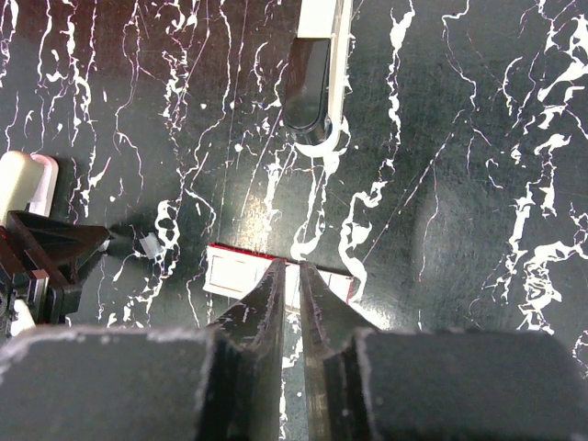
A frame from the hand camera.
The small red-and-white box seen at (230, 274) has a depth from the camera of 12 in.
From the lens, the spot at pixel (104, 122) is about 13 in away.
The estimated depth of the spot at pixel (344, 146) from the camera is 11 in.
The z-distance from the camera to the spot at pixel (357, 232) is 11 in.
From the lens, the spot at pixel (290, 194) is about 12 in away.
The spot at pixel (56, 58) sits 13 in from the camera.
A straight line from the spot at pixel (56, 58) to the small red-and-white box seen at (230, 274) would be 11 in long.
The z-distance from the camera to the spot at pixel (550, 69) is 10 in.
